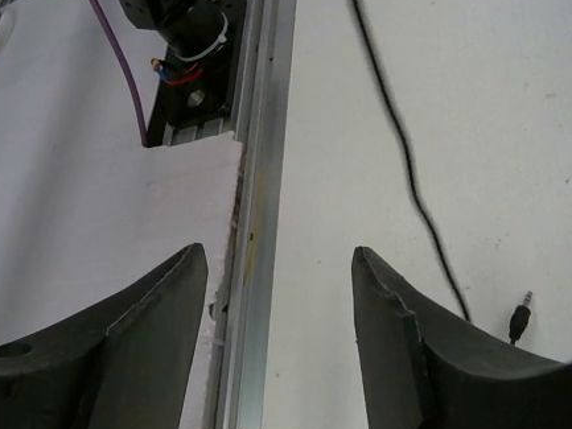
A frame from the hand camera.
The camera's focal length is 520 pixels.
Camera distance of point [521, 155]? No need to be exact.
Answer:
Seen from the camera, point [521, 155] lies at a depth of 33 centimeters.
Where along the depth axis is point [328, 219], counting from the camera? No need to be exact.
Answer:
Seen from the camera, point [328, 219] lies at a depth of 38 centimeters.
How do point [254, 139] and point [238, 354] compare, which is closer to the camera?
Answer:
Between point [254, 139] and point [238, 354], the one more in the foreground is point [238, 354].
In the actual world, point [37, 347] is how far from point [238, 354]? No need to be exact.
Answer:
In the real scene, point [37, 347] and point [238, 354] are separated by 30 centimeters, point to point.
I need the actual distance from point [254, 139] to point [521, 155], not the on-screen one. No need to be exact.
Answer:
Straight-line distance, point [254, 139] to point [521, 155]: 22 centimeters.
